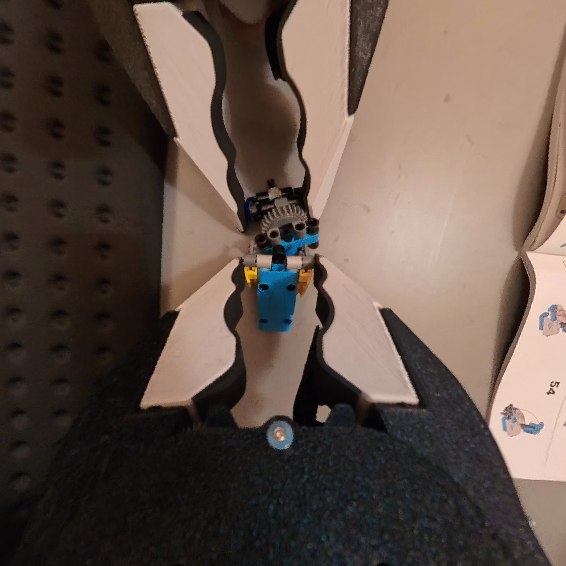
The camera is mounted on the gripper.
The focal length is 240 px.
From this vantage point, how far off is pixel 54,409?
15.0 cm
From this vantage point, how far off is pixel 166,43?
8.7 cm
From this vantage point, how far off is pixel 408,334?
8.1 cm
From this vantage point, how far off is pixel 9,70?
12.6 cm
